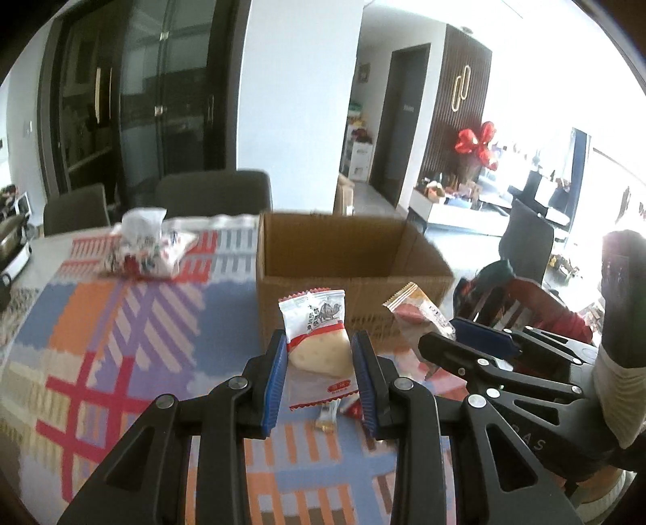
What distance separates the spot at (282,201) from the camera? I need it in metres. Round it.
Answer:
1.44 metres
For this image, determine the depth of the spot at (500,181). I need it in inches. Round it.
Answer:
96 inches
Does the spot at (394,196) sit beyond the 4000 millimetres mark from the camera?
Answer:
no
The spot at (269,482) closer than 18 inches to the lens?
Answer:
yes
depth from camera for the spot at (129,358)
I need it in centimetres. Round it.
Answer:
28 centimetres
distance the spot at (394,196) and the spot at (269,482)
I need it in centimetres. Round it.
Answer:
314 centimetres
